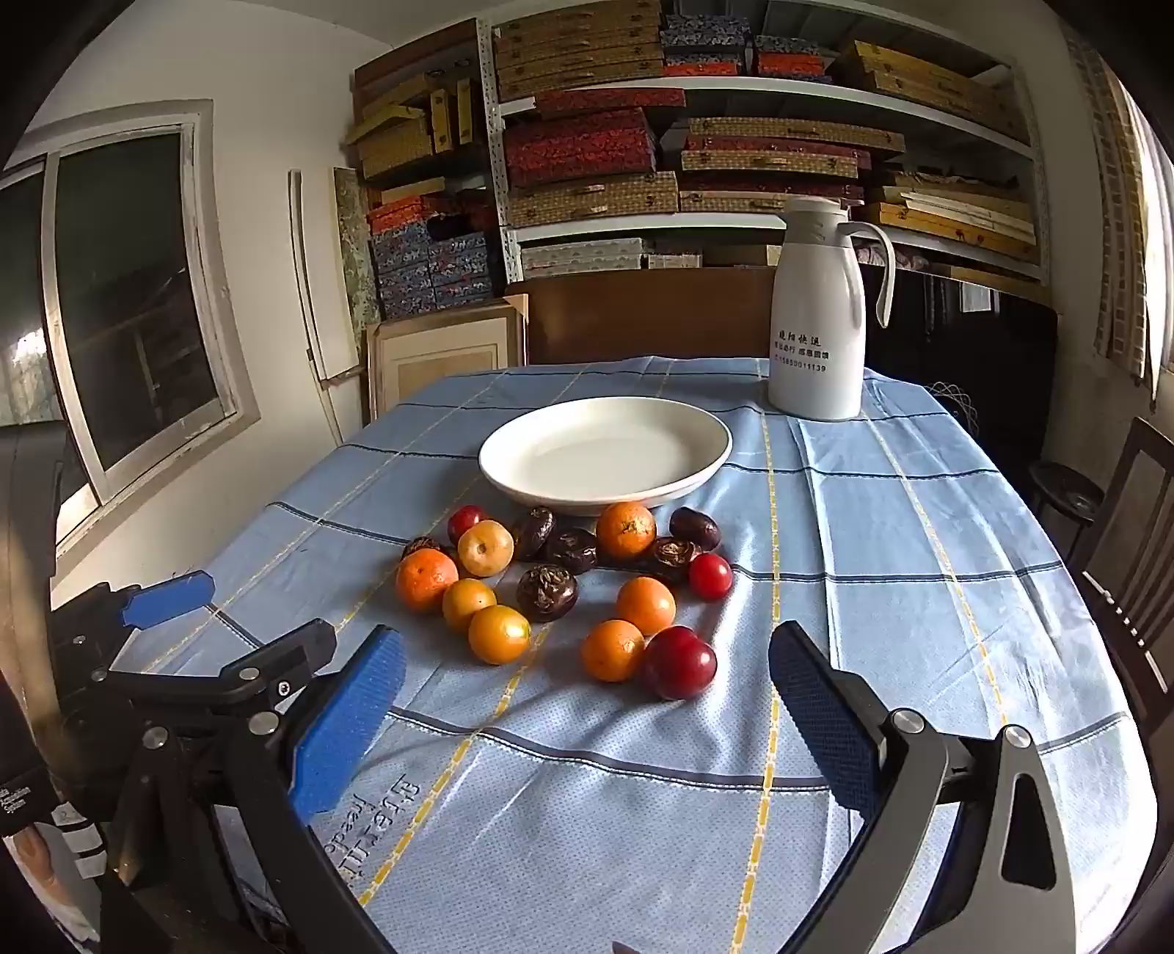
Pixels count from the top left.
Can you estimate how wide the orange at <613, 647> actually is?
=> around 3.5 centimetres
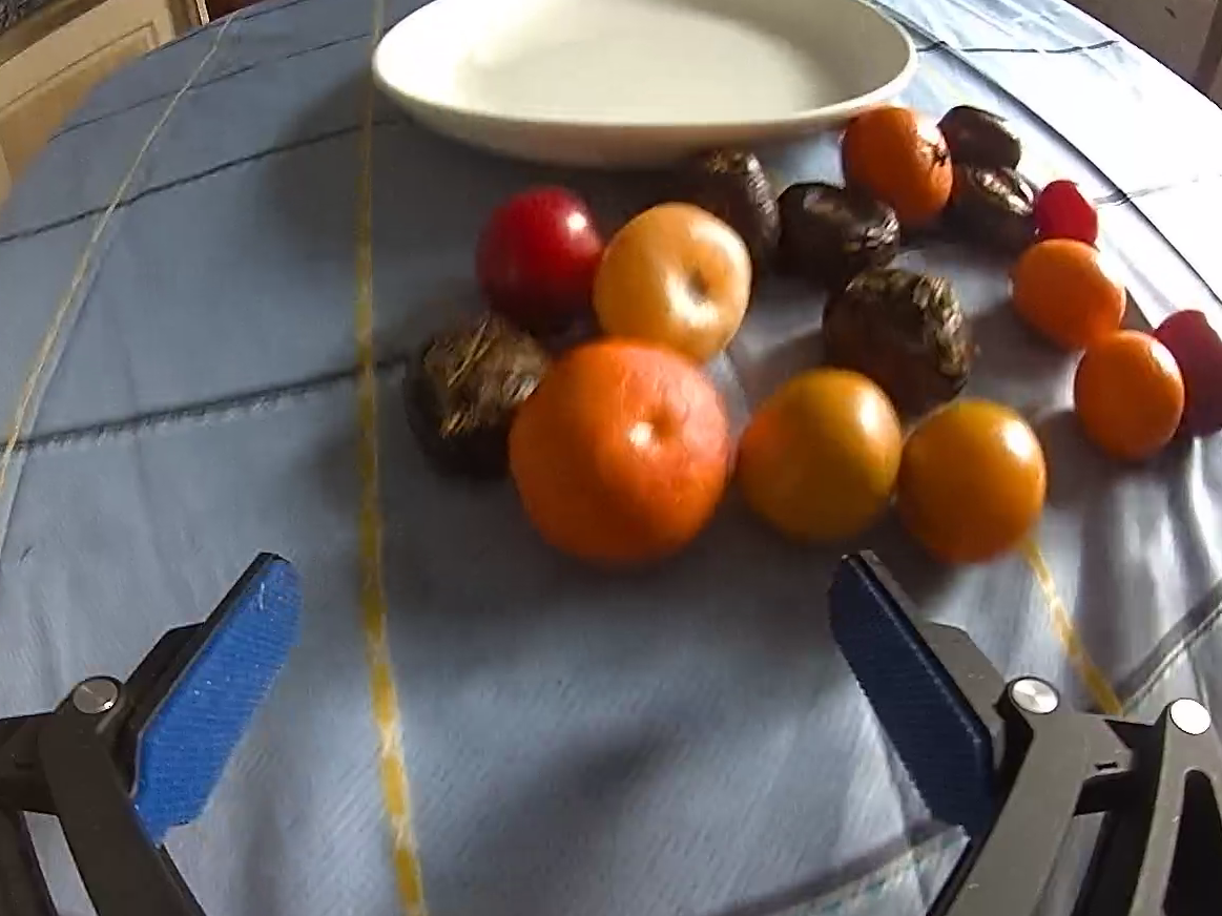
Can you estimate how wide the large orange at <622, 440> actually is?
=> around 4.4 centimetres
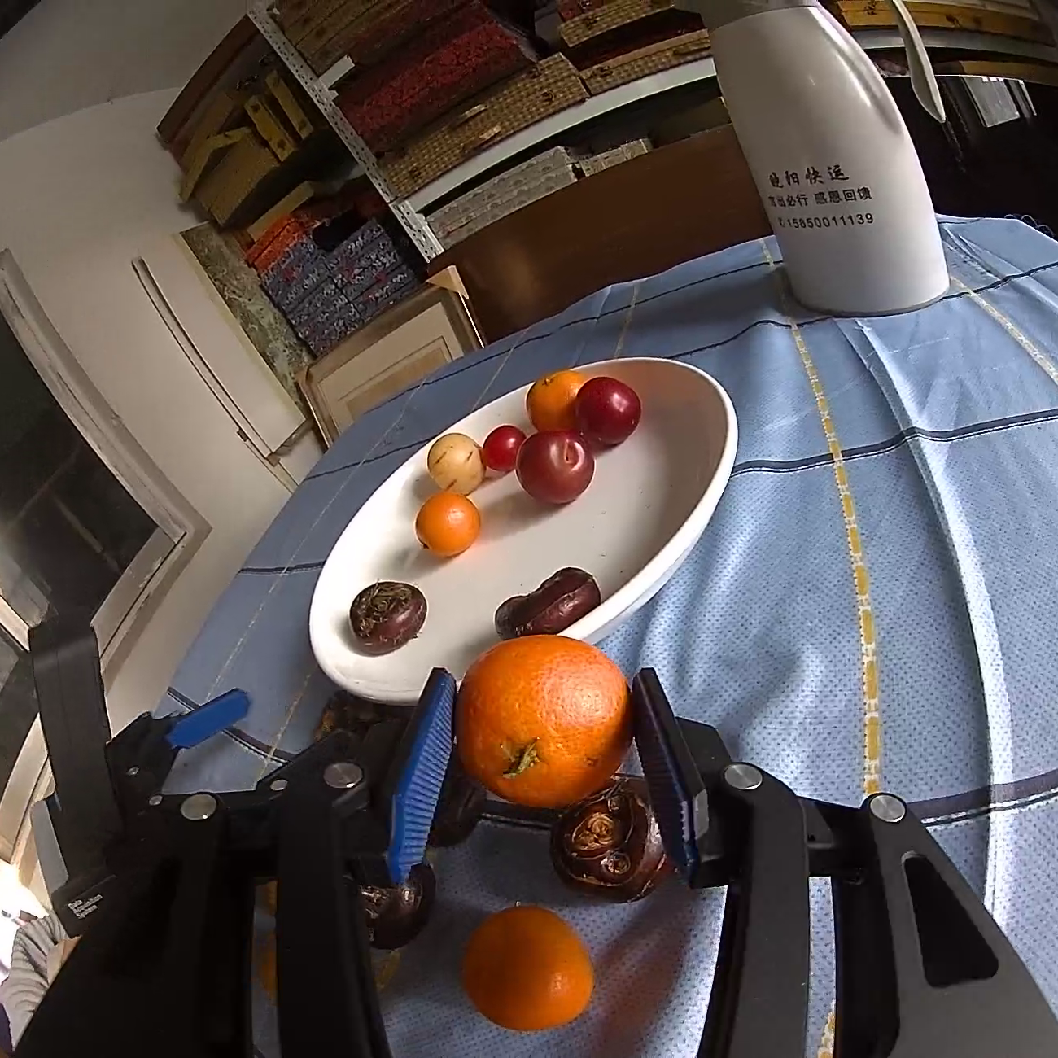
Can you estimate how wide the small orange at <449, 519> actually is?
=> around 3.6 centimetres
